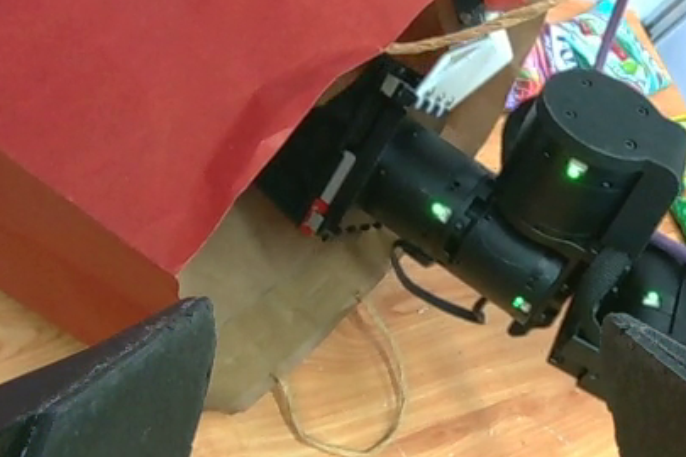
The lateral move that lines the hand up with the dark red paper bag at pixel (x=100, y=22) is 12.7 centimeters left.
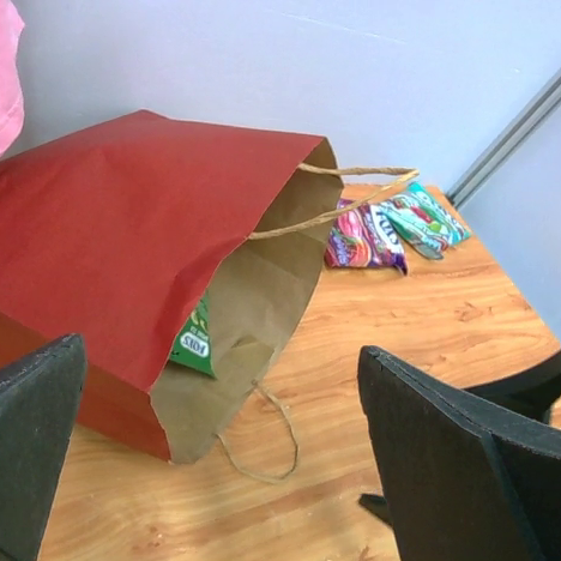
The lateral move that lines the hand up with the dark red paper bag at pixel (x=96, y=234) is 8.6 centimeters left.
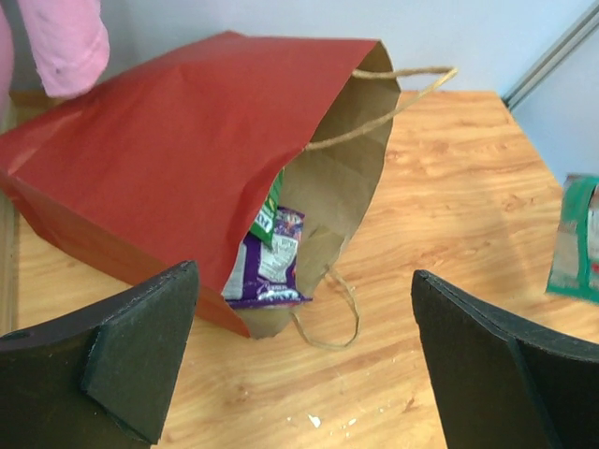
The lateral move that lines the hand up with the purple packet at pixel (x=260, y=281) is 5.0 centimeters left.
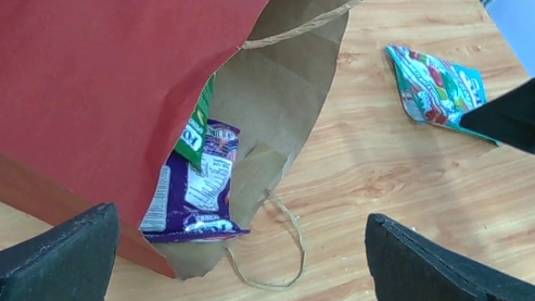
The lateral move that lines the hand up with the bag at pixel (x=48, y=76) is 12.0 centimeters left.
